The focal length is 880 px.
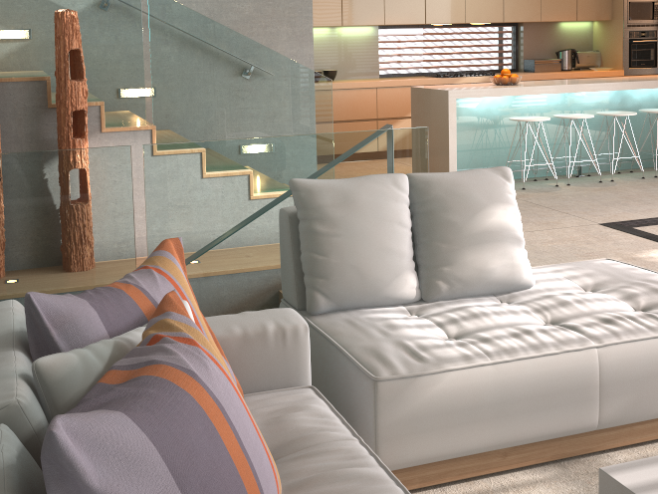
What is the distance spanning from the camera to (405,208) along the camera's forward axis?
11.2 ft

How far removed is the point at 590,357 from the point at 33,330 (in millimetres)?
1798

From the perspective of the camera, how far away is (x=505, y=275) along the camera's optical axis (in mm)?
3494

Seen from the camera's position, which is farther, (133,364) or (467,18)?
(467,18)

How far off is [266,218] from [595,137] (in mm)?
5714

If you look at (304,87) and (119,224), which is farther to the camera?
(304,87)

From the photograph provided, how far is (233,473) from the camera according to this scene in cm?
160

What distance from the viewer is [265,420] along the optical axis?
241cm

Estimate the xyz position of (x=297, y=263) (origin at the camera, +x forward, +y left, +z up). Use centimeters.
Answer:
(340, 12, -6)

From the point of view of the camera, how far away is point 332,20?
9.73 m

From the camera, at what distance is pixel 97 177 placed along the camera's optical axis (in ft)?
11.9

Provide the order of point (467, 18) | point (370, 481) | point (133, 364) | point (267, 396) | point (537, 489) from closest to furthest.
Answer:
point (133, 364), point (370, 481), point (267, 396), point (537, 489), point (467, 18)

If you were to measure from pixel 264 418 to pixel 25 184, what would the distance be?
5.56 feet

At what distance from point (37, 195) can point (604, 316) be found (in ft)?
7.34

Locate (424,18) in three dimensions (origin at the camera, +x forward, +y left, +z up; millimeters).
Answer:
(10101, -1128, 2669)

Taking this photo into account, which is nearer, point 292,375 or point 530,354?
point 292,375

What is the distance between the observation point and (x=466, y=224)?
3.45m

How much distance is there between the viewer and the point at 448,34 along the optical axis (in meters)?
10.8

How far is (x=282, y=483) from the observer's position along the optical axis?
2107 millimetres

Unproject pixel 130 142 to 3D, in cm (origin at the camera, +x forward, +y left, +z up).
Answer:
(565, 129, 67)

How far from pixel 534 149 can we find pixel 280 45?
266 centimetres

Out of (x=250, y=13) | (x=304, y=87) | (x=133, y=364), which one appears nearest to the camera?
(x=133, y=364)

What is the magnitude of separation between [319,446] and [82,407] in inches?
36.0
